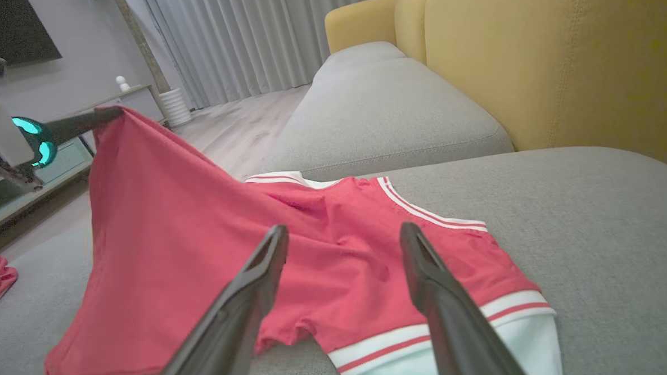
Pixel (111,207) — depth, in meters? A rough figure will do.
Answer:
0.28 meters from the camera.
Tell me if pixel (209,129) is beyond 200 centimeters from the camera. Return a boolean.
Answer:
true
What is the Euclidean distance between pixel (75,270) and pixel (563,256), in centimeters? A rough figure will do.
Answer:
57 centimeters or so.
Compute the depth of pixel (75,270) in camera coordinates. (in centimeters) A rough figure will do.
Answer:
About 37 centimeters.
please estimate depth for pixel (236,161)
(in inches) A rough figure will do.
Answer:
68 inches, roughly.
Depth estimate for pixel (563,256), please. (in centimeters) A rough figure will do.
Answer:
Pixel (563,256) sits about 22 centimeters away.
